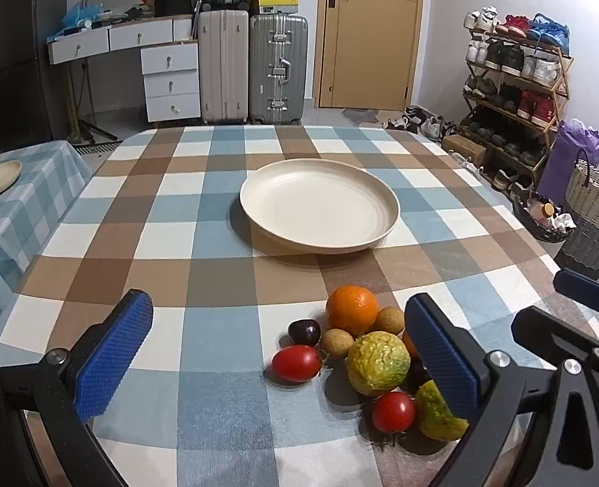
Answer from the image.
Find a guava and give the pixel. (378, 363)
Based on this photo, what's the distance between the surface at (148, 219) and the surface at (198, 108)? 73.7 in
The tomato seen at (296, 363) — depth? 9.2 in
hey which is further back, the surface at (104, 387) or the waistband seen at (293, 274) Not in view
